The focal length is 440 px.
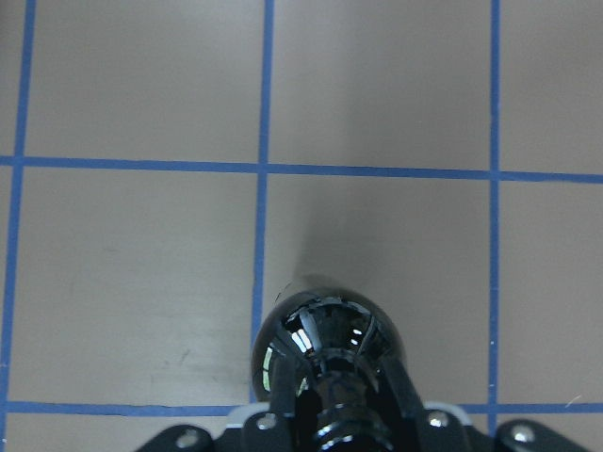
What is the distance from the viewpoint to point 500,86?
1.519 feet

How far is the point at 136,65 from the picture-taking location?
1.448 ft

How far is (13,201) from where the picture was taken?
0.428 metres

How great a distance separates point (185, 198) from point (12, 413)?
0.265 meters

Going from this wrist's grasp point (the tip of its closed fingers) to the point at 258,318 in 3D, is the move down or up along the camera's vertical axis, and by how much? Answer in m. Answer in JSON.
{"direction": "down", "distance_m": 0.035}

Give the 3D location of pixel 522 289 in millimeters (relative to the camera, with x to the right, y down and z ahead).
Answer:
(226, 67, 454)

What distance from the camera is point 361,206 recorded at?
1.470 feet

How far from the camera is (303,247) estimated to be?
0.442 m

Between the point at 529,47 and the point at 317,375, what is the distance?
0.463 meters

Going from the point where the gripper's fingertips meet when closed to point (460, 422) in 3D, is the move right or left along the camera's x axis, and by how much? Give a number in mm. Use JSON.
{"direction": "right", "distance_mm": 28}

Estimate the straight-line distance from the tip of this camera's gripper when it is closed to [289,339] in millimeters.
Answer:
31

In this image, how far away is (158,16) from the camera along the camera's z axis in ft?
1.460

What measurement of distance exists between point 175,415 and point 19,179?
0.917 ft

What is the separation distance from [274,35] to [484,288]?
0.341 metres

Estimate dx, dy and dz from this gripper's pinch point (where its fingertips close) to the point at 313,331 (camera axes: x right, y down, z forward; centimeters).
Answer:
(-0.9, -1.4, 2.0)

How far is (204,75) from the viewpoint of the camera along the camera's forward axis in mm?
445

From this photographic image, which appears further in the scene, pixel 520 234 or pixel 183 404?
pixel 520 234

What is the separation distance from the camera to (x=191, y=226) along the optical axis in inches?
17.19

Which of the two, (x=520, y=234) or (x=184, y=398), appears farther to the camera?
(x=520, y=234)

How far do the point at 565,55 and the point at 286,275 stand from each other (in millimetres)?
382

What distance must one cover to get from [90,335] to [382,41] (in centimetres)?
42.0

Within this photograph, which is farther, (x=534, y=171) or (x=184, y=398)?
(x=534, y=171)

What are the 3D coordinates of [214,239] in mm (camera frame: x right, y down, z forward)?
(-92, 14, 437)

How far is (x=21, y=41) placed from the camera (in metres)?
0.435

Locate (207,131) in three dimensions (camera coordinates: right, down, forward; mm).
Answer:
(-99, -96, 442)
